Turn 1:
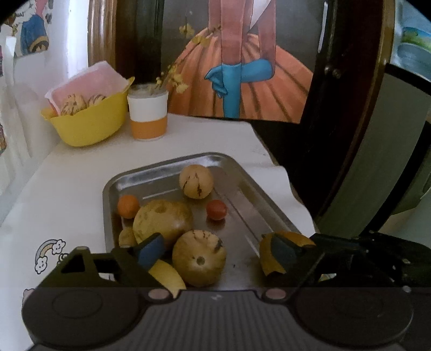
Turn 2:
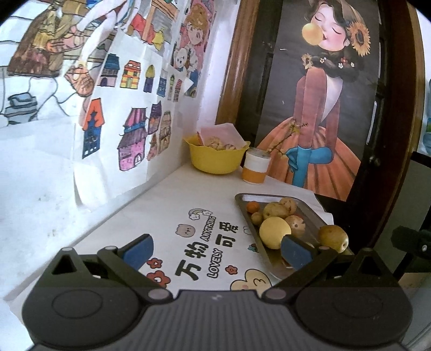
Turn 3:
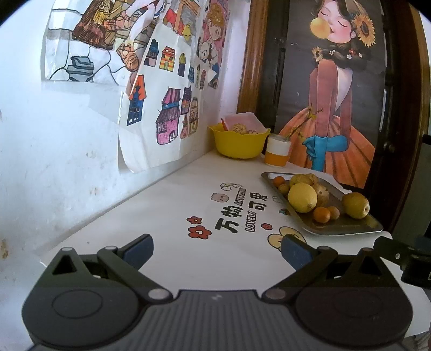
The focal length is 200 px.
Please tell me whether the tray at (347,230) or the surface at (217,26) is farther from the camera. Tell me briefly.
Looks like the surface at (217,26).
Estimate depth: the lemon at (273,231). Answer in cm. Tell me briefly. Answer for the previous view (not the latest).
Estimated at 32.0 centimeters.
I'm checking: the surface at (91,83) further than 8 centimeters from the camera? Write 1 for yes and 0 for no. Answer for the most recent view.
1
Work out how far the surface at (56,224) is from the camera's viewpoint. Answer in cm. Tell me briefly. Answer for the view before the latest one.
Roughly 19.1 centimeters from the viewpoint.
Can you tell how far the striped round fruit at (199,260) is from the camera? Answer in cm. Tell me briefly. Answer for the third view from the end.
15.9 centimeters, roughly.
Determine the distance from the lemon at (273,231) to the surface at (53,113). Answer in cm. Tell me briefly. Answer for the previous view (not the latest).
approx 35.6 centimeters
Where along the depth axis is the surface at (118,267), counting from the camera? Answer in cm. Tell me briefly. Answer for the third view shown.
About 7.3 centimeters from the camera.
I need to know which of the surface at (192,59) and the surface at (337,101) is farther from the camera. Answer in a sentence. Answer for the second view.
The surface at (337,101) is further.
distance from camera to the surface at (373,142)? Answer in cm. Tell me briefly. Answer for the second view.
81.7 centimeters or so.
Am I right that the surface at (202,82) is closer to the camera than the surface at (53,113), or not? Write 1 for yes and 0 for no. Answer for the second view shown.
0
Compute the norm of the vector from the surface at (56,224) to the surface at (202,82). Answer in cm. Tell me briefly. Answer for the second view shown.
Just about 64.6 centimeters.
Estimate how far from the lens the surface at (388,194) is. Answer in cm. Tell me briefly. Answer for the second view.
71.7 centimeters, roughly.
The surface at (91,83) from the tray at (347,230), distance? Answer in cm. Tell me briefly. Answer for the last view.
Just about 43.7 centimeters.
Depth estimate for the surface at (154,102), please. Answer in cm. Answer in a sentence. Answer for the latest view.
It's roughly 30.9 centimeters from the lens.
